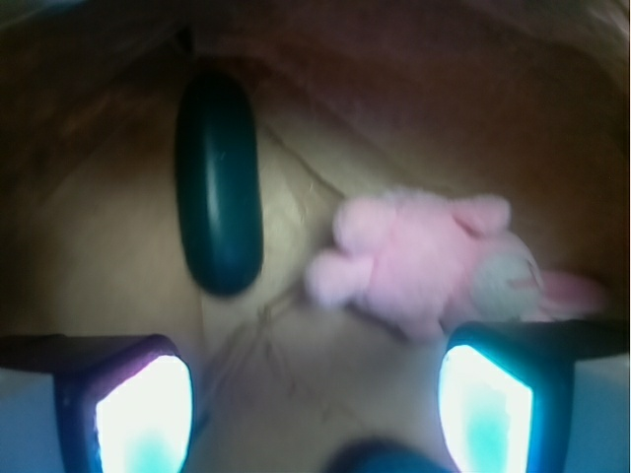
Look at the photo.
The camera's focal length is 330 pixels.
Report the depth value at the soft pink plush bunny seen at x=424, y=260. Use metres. 0.094 m
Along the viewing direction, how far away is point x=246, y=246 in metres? 0.104 m
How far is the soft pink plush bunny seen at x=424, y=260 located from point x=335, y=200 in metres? 0.038 m
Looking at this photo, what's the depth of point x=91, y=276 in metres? 0.108 m
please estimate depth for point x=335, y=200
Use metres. 0.115 m
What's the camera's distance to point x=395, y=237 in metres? 0.095 m
